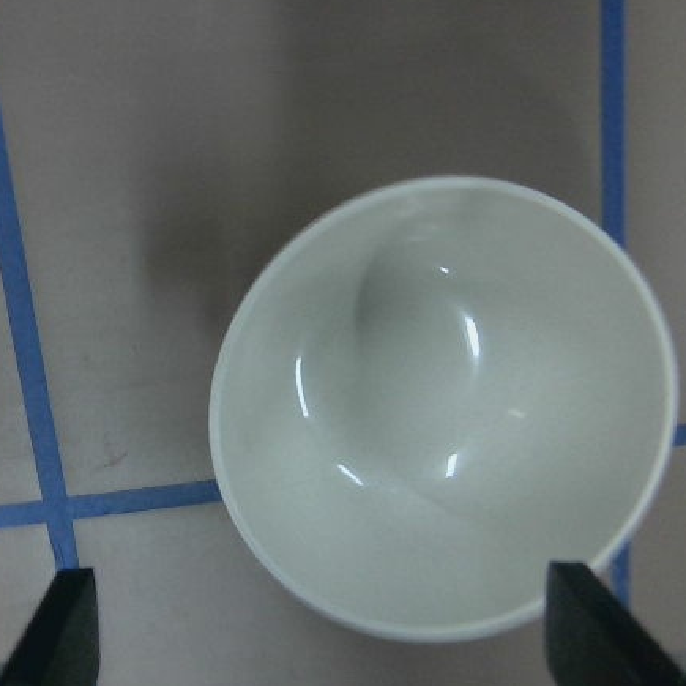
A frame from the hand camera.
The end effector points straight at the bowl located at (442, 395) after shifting six centimetres right and one centimetre up.
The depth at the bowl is thirty centimetres.
